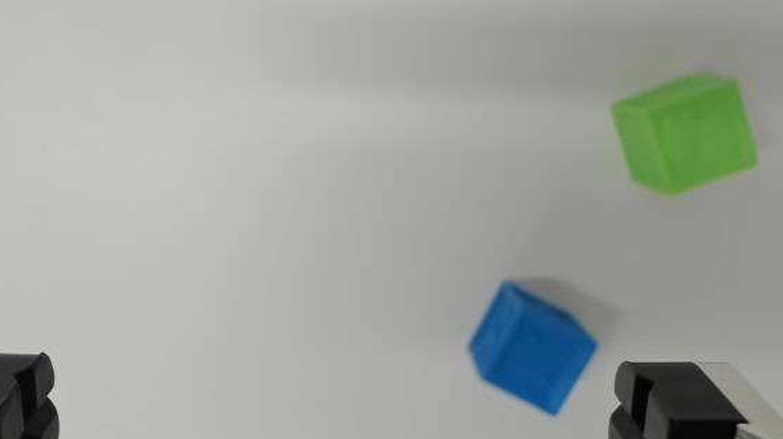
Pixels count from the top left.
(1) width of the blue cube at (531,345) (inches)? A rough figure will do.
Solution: 3 inches
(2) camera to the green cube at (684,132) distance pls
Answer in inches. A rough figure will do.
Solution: 16 inches
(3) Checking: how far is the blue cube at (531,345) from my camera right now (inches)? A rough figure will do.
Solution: 17 inches
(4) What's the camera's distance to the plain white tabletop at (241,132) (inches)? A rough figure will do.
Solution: 18 inches
